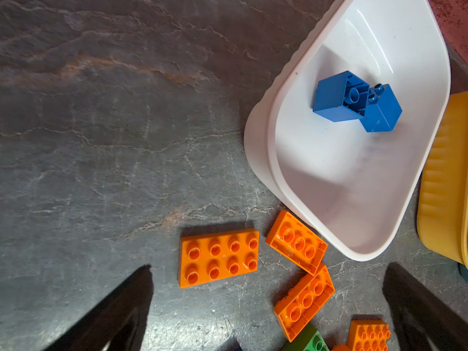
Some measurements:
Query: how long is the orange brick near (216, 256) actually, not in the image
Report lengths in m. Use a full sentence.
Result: The estimated length of the orange brick near (216, 256) is 0.063 m.
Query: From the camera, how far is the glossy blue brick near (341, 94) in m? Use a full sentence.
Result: The glossy blue brick near (341, 94) appears at a camera distance of 0.207 m.
